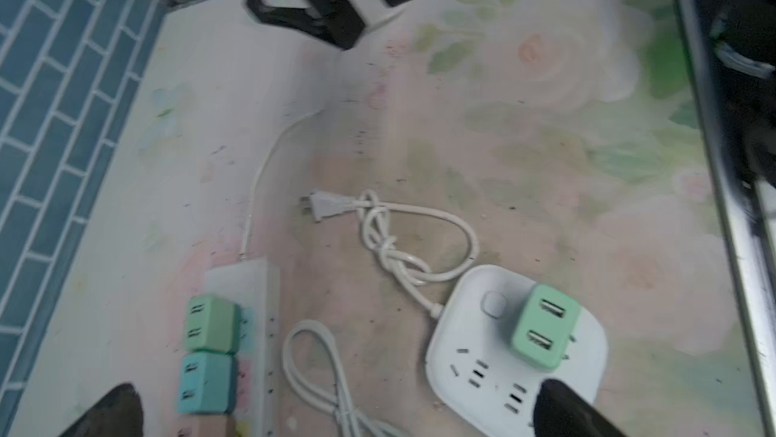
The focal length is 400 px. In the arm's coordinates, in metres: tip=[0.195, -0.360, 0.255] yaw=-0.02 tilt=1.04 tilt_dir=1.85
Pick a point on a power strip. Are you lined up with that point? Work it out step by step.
Power strip: at (482, 381)
Spot straight below the gripper: (476, 403)
Offset right in the image: about 0.006 m
Offset up in the image: about 0.012 m
Image right, in the arm's axes = (cos(yaw), sin(yaw)) = (cos(-0.02), sin(-0.02)) = (1.000, -0.020)
Image up, in the arm's axes = (-sin(yaw), cos(yaw)) = (0.020, 1.000)
Move = offset right * image right + offset up * image up = 0.006 * (1.000, -0.020) + 0.012 * (0.020, 1.000) = (0.006, 0.012) m
New position = tip + move = (0.195, -0.360) + (0.006, 0.012) = (0.201, -0.348) m
Length of the move = sqrt(0.006^2 + 0.012^2) = 0.013 m
Lined up (within 0.02 m)? 0.013 < 0.02, so yes
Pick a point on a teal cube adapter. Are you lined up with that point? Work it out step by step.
Teal cube adapter: at (546, 321)
Spot straight below the gripper: (476, 403)
Offset right in the image: about 0.053 m
Offset up in the image: about 0.042 m
Image right, in the arm's axes = (cos(yaw), sin(yaw)) = (cos(-0.02), sin(-0.02)) = (1.000, -0.020)
Image up, in the arm's axes = (-sin(yaw), cos(yaw)) = (0.020, 1.000)
Move = offset right * image right + offset up * image up = 0.053 * (1.000, -0.020) + 0.042 * (0.020, 1.000) = (0.054, 0.041) m
New position = tip + move = (0.195, -0.360) + (0.054, 0.041) = (0.249, -0.319) m
Length of the move = sqrt(0.054^2 + 0.041^2) = 0.068 m
Lined up (within 0.02 m)? 0.068 >= 0.02, so no
